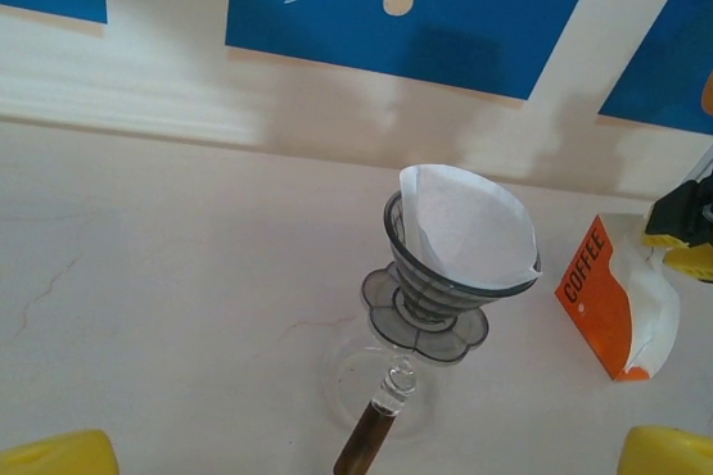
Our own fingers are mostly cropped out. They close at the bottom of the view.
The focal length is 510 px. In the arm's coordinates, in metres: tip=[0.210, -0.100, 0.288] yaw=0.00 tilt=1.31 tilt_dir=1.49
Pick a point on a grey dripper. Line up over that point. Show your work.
Grey dripper: pixel (441, 286)
Where the gripper would land: below the image
Gap right in the image ≈ 0.073 m
Gap up in the image ≈ 0.163 m
Image right, in the arm's axes = (cos(yaw), sin(yaw)) = (cos(0.00), sin(0.00)) = (1.000, 0.000)
Image up, in the arm's axes = (-sin(yaw), cos(yaw)) = (0.000, 1.000)
Move = gap right * image right + gap up * image up = 0.073 * (1.000, 0.000) + 0.163 * (0.000, 1.000) = (0.073, 0.163) m
Goal = tip + move = (0.210, -0.100) + (0.073, 0.163) = (0.283, 0.063) m
Length of the move = sqrt(0.073^2 + 0.163^2) = 0.179 m
Lined up to begin with (within 0.02 m)? 0.179 >= 0.02, so no
